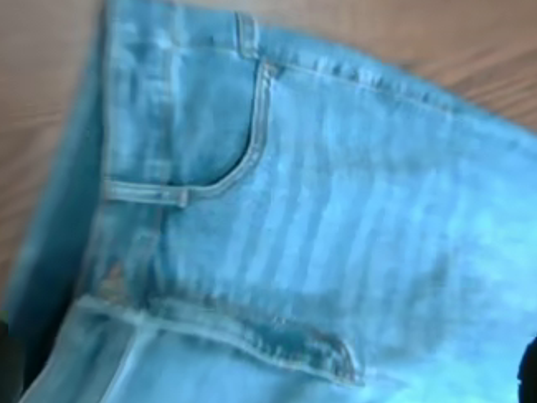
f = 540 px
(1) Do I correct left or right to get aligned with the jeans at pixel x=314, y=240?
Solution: Right
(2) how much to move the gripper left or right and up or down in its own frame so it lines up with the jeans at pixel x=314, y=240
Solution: Right by 0.028 m, then down by 0.142 m
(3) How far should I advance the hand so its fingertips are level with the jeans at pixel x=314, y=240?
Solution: 0.241 m
